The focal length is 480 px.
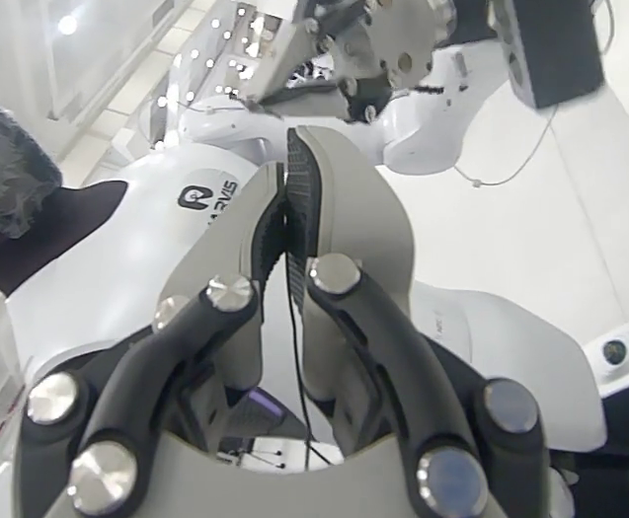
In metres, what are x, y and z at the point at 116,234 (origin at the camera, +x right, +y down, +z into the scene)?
(-0.184, -0.021, 0.435)

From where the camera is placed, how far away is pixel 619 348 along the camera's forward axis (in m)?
0.893

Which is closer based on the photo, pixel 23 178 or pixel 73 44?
pixel 23 178

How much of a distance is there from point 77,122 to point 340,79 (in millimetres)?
5706

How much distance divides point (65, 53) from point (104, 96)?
2.713ft

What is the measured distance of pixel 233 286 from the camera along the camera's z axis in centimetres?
8.8

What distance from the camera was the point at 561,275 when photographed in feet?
5.353

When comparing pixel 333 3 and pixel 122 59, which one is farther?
pixel 122 59

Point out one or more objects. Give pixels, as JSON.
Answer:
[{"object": "thin black strand", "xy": [298, 341]}]

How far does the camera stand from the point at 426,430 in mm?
70

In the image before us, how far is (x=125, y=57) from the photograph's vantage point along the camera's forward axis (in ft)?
18.256

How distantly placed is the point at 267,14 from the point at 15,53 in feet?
11.266

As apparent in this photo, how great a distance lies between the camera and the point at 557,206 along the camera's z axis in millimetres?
1733

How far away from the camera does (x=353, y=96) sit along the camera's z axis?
25.1cm

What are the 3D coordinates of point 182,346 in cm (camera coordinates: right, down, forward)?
(-2.1, 1.4, 7.9)

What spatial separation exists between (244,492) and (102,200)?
456mm

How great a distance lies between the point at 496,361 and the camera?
1.860 ft

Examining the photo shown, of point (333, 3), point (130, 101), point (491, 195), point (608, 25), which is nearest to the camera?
point (333, 3)
